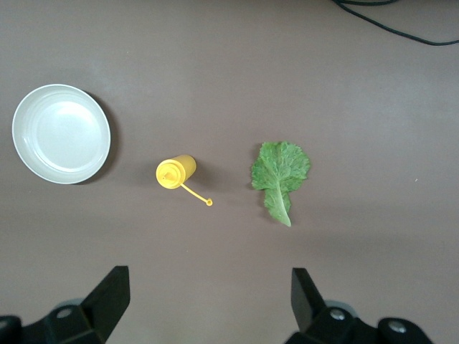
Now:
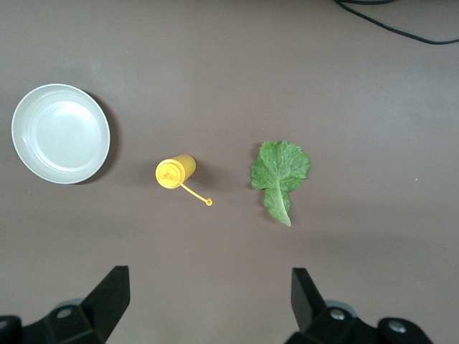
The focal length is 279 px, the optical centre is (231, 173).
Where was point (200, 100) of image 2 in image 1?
[200, 101]
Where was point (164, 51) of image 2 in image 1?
[165, 52]
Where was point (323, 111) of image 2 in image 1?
[323, 111]
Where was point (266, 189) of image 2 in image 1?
[266, 189]
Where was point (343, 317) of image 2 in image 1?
on the gripper
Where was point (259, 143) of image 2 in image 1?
[260, 144]
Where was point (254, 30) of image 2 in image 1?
[254, 31]
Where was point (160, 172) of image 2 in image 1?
[160, 172]
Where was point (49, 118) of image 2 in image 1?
[50, 118]
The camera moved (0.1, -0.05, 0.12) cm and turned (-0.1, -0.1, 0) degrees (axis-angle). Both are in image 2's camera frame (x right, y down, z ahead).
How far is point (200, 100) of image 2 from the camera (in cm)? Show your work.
Same point in image 1: (200, 101)
Lens distortion: small
With the camera's turn undone = (200, 101) rotated by (0.1, 0.1, 0) degrees = (200, 100)
Parallax in x = 200 − 200 = 0 px, too small to triangulate
Depth ≈ 56.3 cm
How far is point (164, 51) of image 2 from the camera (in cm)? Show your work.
Same point in image 1: (165, 52)
Lens distortion: small
With the camera's turn undone = (165, 52) rotated by (0.1, 0.1, 0) degrees = (165, 51)
Parallax in x = 165 − 164 = 1 px, too small to triangulate
Depth ≈ 54.9 cm
